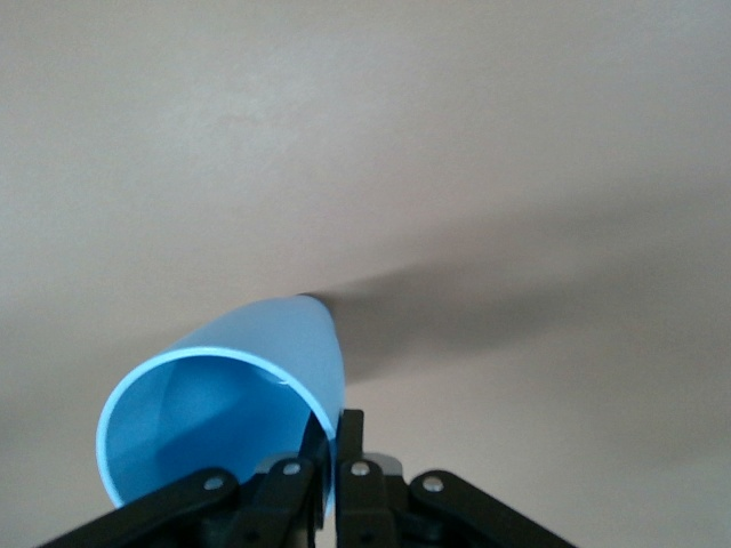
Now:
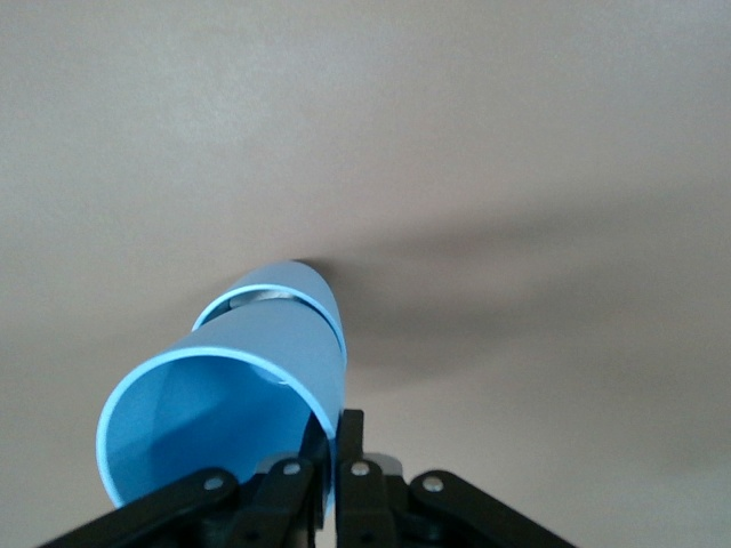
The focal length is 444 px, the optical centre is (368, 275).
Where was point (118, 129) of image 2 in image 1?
[160, 200]
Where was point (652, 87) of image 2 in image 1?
[597, 140]
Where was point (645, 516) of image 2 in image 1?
[628, 513]
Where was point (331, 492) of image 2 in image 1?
on the gripper
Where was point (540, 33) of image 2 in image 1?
[495, 103]
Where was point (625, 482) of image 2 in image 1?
[606, 482]
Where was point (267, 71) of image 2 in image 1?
[273, 149]
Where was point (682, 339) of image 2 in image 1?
[646, 354]
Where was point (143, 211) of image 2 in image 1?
[181, 263]
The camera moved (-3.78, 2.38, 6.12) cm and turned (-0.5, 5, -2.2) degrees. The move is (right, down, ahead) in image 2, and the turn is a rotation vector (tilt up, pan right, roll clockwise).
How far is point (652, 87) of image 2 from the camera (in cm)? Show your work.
Same point in image 1: (597, 140)
Lens distortion: small
With the camera's turn undone = (597, 140) rotated by (0.5, -5, 2.2) degrees = (555, 149)
Disparity in x = 555 − 652 = -97 px
Pixels from centre = 555 − 368 = 187 px
Depth = (focal length × move right − pixels from centre × move ahead) ÷ disparity = (444 × (-3.78) − 187 × 6.12) ÷ (-97) = (-1678.32 − 1144.44) ÷ (-97) = -2822.76 ÷ (-97) = 29.1 cm
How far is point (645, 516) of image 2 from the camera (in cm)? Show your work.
Same point in image 1: (628, 513)
Lens distortion: small
With the camera's turn undone = (628, 513) rotated by (0.5, -5, 2.2) degrees = (569, 506)
Disparity in x = 569 − 645 = -76 px
Pixels from centre = 569 − 368 = 201 px
Depth = (focal length × move right − pixels from centre × move ahead) ÷ disparity = (444 × (-3.78) − 201 × 6.12) ÷ (-76) = (-1678.32 − 1230.12) ÷ (-76) = -2908.44 ÷ (-76) = 38.3 cm
